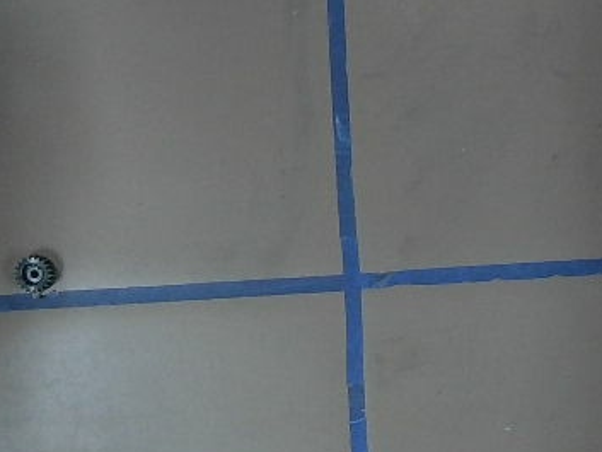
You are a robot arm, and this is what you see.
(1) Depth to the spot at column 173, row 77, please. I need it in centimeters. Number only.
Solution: 47.2
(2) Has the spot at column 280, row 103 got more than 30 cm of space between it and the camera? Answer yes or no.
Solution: Yes.
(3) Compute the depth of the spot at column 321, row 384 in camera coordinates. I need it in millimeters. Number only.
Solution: 475
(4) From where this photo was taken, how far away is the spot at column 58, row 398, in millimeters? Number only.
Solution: 475
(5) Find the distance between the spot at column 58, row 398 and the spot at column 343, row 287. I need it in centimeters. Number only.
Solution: 18.4
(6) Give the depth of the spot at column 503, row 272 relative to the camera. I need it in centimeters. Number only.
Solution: 47.4
